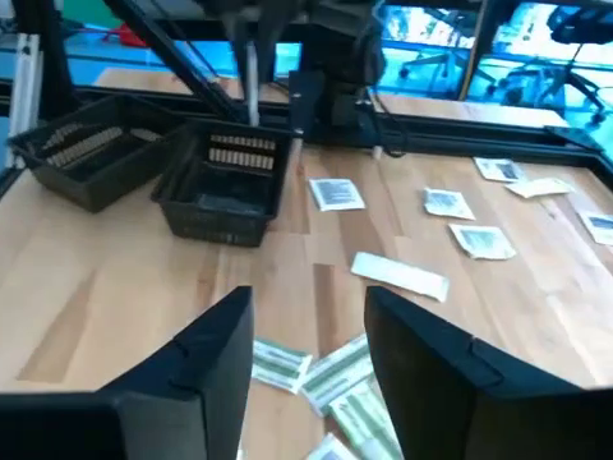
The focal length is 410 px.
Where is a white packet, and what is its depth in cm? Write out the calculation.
Location: (374, 267)
Opposite edges: (353, 260), (447, 290)
Span in the image = sqrt((447 - 353)^2 + (290 - 260)^2) = 99 px
Actual span ≈ 9.0 cm
Distance from the camera = focal length * actual span / span in the image = 410 * 9.0 / 99 = 37.3 cm
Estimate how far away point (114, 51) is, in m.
2.880
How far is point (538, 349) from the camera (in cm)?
34.4
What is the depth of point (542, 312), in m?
0.374
